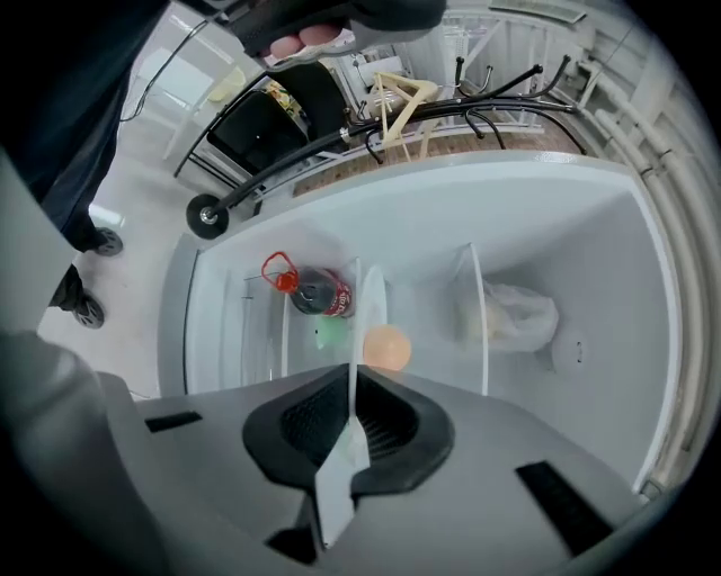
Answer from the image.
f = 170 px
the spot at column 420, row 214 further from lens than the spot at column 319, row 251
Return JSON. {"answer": false}
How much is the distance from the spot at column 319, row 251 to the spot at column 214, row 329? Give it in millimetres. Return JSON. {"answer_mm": 300}
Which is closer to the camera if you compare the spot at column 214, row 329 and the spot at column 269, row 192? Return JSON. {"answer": "spot at column 214, row 329"}
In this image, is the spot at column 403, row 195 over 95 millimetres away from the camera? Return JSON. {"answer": true}
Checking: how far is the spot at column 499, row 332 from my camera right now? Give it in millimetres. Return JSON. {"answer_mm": 293}
